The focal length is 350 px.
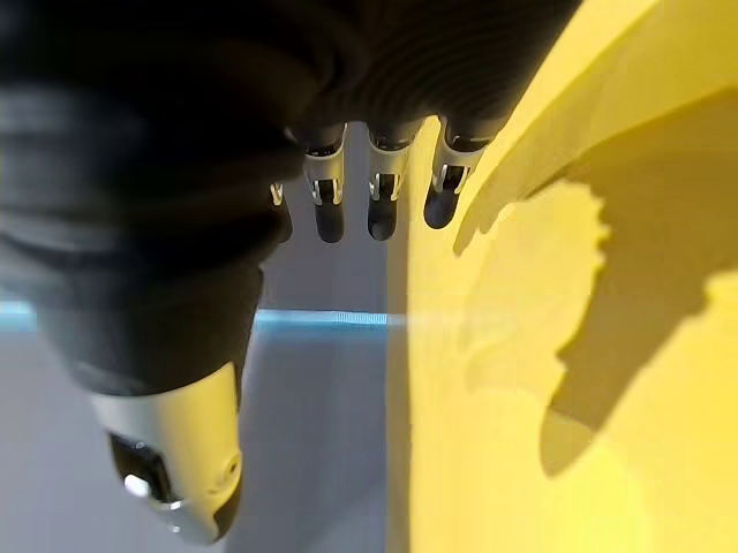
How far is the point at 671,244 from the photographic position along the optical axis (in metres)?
0.115

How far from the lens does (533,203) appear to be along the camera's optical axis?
0.193 meters

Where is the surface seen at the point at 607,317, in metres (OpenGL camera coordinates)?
(0.099, -0.011, -0.140)

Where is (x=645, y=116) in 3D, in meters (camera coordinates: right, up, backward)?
(0.103, 0.062, -0.126)

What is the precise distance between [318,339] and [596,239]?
2.230 ft

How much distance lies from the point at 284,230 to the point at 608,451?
148mm

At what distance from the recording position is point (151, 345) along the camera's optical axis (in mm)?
63

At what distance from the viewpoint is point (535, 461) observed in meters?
0.180

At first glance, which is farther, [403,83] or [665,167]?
[665,167]

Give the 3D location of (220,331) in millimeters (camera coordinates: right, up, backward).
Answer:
(-28, -9, -71)

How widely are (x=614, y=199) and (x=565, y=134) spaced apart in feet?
0.162

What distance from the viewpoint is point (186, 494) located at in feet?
0.298

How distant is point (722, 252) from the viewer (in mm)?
100

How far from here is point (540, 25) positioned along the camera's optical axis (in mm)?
66

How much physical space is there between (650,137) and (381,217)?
105 millimetres

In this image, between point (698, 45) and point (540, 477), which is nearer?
point (698, 45)

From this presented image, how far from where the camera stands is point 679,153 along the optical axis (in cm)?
11.3

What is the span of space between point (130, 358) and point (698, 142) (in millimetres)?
164

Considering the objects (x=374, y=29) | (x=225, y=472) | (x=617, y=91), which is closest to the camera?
(x=374, y=29)

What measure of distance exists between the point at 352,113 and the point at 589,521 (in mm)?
175

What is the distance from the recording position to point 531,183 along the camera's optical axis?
0.644 ft

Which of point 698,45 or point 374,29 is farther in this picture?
point 698,45

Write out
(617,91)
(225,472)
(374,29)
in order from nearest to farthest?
1. (374,29)
2. (225,472)
3. (617,91)
